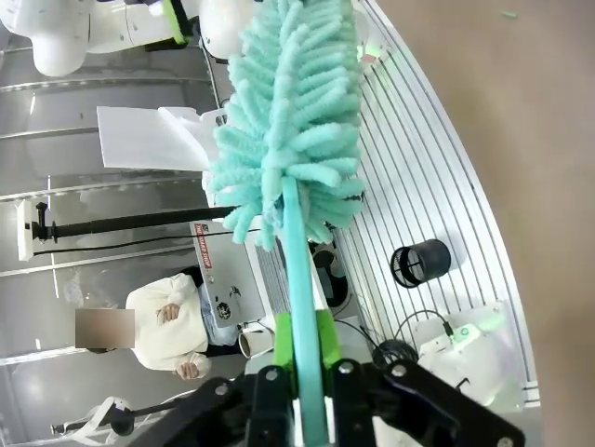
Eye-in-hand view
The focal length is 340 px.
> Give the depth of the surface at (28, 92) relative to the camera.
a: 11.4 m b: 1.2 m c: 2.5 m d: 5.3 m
c
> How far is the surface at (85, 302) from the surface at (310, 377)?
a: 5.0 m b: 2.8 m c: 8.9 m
b
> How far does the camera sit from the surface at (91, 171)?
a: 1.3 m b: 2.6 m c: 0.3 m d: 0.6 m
b
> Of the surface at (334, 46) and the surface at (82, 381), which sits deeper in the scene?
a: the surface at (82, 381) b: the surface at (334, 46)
a
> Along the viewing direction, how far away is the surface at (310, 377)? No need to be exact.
0.1 m
